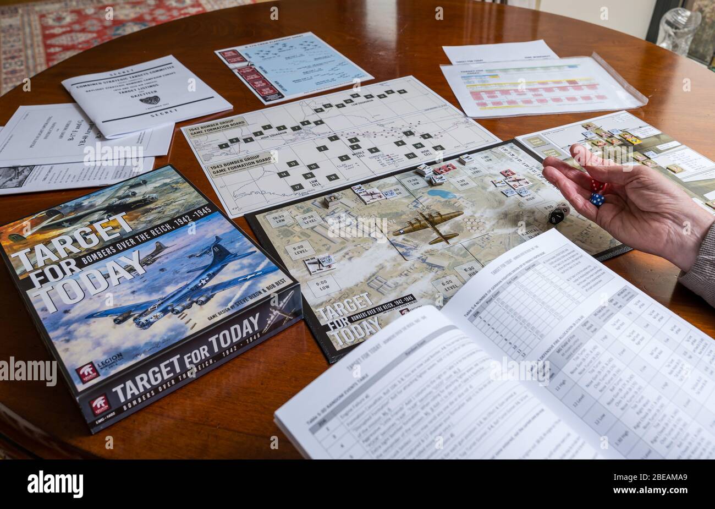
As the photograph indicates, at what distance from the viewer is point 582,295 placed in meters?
0.68

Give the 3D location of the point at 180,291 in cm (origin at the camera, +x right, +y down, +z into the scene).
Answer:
(-21, 5, 67)

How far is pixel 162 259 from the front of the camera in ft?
2.37

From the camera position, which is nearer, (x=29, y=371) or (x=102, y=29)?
(x=29, y=371)

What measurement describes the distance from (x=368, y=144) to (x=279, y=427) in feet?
2.01

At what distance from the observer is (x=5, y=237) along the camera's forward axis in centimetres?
75

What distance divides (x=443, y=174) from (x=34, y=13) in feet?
12.0

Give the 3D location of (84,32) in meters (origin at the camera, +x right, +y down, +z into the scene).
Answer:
(-1.60, -1.30, 3.26)

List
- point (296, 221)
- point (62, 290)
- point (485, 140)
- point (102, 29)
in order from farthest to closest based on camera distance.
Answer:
point (102, 29) → point (485, 140) → point (296, 221) → point (62, 290)

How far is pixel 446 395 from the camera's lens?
1.77 feet

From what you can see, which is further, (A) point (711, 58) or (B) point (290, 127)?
(A) point (711, 58)

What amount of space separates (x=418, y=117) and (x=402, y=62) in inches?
10.6

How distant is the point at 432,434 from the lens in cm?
51

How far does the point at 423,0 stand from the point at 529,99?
0.61m

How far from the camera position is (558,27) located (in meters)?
1.45

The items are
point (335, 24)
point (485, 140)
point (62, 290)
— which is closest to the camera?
point (62, 290)

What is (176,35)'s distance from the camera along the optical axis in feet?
4.69

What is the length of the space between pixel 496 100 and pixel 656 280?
21.3 inches

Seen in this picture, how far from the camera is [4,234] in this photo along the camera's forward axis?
0.75 meters

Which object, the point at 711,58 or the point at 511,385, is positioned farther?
the point at 711,58

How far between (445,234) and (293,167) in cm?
31

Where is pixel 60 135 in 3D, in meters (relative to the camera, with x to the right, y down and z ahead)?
(-0.57, -0.23, 1.07)

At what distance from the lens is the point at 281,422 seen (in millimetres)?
531
